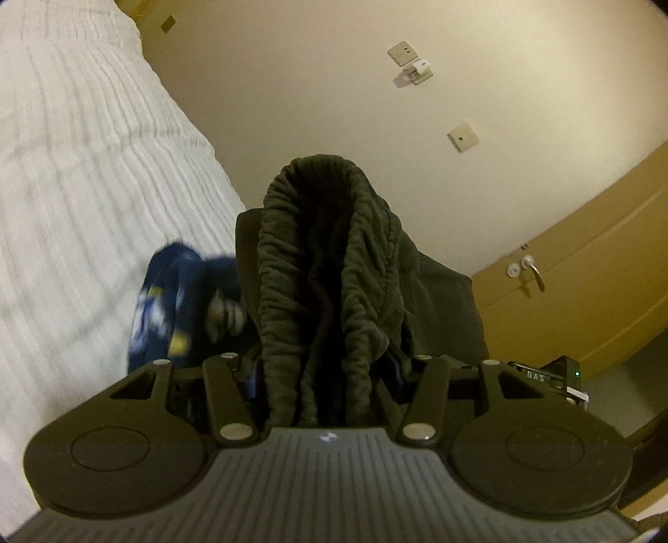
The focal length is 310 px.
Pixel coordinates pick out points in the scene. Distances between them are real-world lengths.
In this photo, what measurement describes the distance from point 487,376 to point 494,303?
1.08 metres

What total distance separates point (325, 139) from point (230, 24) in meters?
0.70

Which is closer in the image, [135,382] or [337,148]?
[135,382]

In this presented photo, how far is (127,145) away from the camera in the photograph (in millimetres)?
282

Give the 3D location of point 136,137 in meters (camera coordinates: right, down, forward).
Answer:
(-0.232, -0.155, 0.296)

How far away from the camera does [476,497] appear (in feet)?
0.13

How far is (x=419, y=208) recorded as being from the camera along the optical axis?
1.07 metres

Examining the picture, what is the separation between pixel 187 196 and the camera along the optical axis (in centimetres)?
33.7

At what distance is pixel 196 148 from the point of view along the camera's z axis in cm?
39.4

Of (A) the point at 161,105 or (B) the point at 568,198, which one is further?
(B) the point at 568,198

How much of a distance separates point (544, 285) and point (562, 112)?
0.66 meters

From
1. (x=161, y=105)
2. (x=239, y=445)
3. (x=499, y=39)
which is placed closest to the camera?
(x=239, y=445)

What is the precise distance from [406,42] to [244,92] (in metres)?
0.66

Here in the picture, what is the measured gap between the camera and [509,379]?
3.06 inches

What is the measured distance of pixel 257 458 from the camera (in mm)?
51

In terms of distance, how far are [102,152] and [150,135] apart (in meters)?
0.09

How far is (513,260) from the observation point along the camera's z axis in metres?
0.99

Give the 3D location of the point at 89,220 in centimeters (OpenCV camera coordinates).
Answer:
(-21.5, -4.1, 21.5)

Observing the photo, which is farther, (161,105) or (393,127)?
(393,127)

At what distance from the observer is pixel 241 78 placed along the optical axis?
1.04 metres

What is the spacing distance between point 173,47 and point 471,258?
1.57 meters

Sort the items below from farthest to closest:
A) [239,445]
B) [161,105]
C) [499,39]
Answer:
[499,39]
[161,105]
[239,445]

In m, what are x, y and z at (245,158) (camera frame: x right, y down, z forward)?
(-0.334, -0.428, 1.152)
